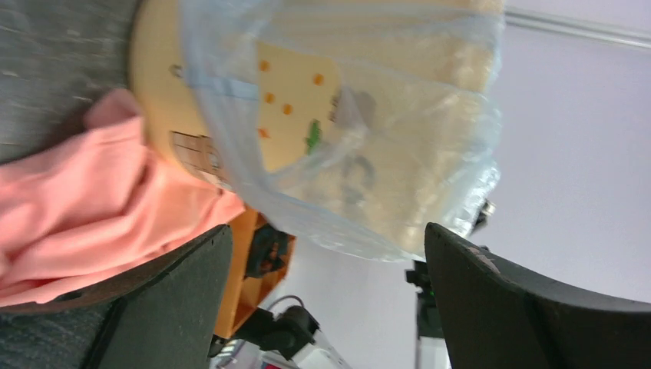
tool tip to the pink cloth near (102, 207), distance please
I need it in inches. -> 7.1 inches
